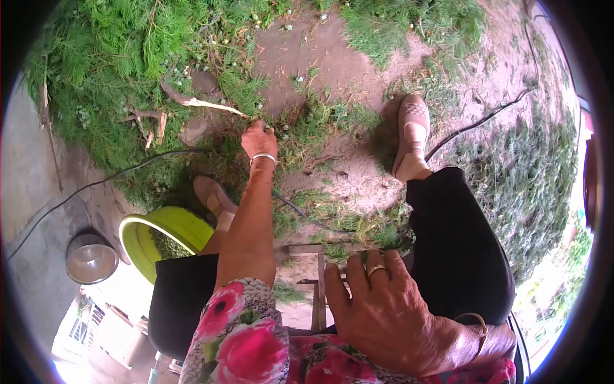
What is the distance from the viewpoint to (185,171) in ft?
1.836

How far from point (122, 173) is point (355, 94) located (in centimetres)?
83.2

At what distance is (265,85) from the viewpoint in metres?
0.434

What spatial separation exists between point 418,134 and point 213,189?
1.847ft

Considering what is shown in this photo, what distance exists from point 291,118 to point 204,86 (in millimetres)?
256

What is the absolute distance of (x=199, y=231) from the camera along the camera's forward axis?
1.727ft

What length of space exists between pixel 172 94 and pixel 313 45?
1.147 feet

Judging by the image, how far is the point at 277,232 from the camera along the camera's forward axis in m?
0.615

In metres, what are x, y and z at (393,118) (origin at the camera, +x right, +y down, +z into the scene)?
(0.244, -0.169, 0.446)

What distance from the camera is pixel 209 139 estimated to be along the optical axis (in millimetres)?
515

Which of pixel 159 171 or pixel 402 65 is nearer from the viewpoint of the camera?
pixel 402 65

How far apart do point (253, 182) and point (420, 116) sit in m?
0.409

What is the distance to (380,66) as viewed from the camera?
1.277ft

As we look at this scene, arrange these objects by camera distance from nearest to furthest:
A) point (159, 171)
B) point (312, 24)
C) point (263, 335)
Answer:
point (263, 335) → point (312, 24) → point (159, 171)

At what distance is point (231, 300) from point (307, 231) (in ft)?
1.443

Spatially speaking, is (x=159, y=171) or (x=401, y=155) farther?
(x=159, y=171)

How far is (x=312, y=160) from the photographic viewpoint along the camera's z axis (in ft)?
1.669

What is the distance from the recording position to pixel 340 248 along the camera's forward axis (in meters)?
0.600

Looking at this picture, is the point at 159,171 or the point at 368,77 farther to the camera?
the point at 159,171

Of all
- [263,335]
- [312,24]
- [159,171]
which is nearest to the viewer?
[263,335]

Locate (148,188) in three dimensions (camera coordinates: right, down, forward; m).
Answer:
(-0.564, 0.015, 0.583)

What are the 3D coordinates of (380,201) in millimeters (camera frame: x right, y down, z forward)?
(243, 51, 550)

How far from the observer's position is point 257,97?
440 millimetres
